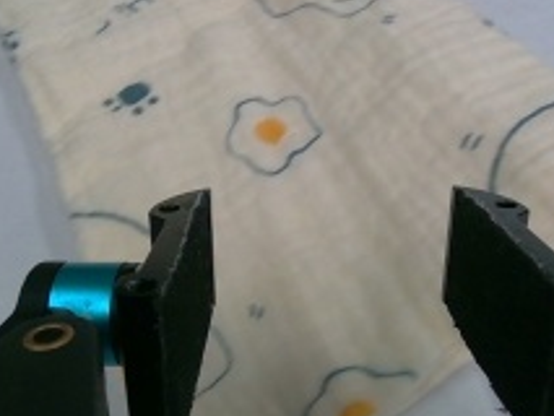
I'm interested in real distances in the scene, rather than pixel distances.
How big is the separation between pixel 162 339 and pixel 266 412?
6.4 centimetres

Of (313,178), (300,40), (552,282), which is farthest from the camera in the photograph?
(300,40)

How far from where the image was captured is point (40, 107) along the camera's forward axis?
18.9 centimetres

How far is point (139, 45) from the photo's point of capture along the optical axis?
20.3 centimetres

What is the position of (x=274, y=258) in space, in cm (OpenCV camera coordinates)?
(-0.1, 1.3, 14.8)

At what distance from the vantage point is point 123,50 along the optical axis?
0.20 m

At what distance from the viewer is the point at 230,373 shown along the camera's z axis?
0.13m

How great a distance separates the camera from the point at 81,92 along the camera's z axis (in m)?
0.19

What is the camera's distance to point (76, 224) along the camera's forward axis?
0.530 ft

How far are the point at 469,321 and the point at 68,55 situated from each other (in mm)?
170

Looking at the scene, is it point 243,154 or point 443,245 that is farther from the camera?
point 243,154

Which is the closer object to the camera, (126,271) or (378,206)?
(126,271)

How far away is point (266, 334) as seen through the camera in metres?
0.14

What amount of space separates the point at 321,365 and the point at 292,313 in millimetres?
15

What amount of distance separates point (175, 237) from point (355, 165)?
88 mm

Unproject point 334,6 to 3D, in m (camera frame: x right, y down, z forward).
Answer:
(0.018, -0.063, 0.178)

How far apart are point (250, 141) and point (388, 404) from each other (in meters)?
0.09

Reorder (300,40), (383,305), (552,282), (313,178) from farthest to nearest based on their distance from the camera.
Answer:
1. (300,40)
2. (313,178)
3. (383,305)
4. (552,282)

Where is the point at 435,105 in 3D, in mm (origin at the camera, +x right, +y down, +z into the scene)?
(43, -28, 153)

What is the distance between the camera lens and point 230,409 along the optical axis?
0.419ft

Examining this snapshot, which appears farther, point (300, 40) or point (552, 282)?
point (300, 40)

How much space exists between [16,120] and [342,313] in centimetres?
12.9

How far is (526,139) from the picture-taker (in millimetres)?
140
